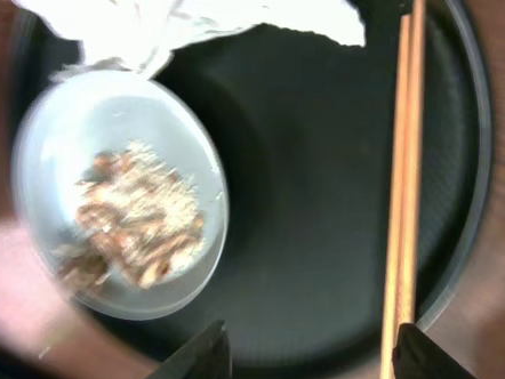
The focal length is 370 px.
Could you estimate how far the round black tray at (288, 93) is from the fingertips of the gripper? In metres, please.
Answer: 0.189 m
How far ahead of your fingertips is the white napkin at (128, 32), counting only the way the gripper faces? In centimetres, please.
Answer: 19.2 cm
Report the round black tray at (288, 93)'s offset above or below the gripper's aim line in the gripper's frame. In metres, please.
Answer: 0.036 m up
